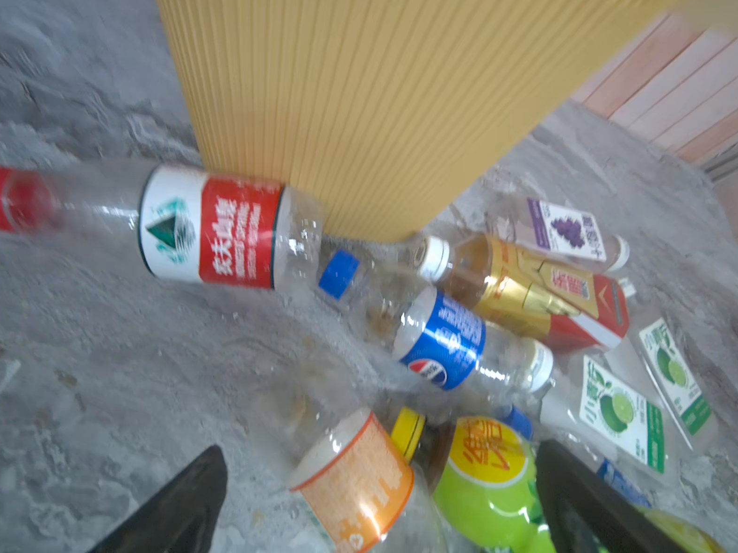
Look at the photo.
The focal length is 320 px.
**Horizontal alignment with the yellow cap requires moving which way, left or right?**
Right

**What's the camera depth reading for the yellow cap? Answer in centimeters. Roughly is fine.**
Around 20 centimeters

